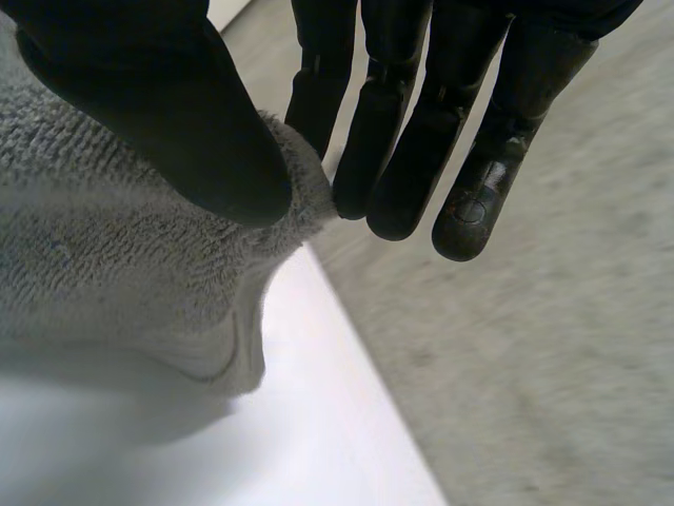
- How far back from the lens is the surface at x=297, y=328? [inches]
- 21.7 inches
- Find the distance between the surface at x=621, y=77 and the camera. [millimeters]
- 540 millimeters
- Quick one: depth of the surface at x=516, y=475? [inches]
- 20.6 inches
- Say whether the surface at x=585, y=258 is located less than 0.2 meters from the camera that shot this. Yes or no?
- No
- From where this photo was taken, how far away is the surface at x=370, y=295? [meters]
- 0.649 meters
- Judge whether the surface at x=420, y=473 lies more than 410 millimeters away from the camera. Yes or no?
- Yes
